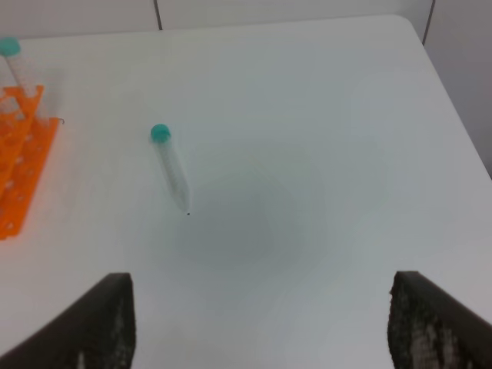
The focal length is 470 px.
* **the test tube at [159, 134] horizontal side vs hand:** left
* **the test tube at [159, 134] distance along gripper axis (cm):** 42.3
